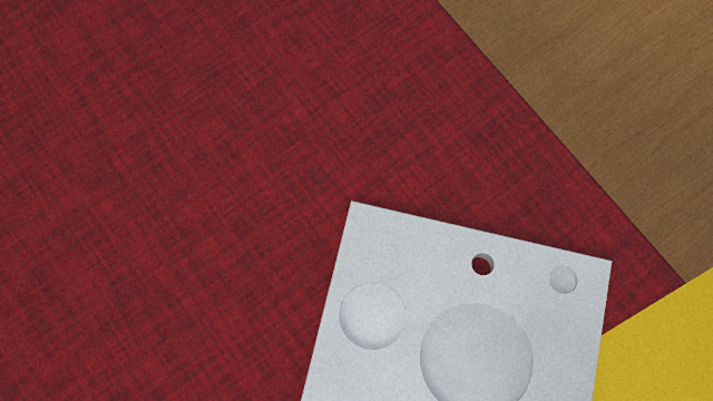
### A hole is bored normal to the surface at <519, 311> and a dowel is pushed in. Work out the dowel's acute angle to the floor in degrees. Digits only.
89

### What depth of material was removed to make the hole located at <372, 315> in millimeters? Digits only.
4

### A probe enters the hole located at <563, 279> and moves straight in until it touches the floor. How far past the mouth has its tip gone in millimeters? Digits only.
3

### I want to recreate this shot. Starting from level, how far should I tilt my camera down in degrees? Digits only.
74

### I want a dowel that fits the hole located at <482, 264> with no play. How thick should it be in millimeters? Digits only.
9

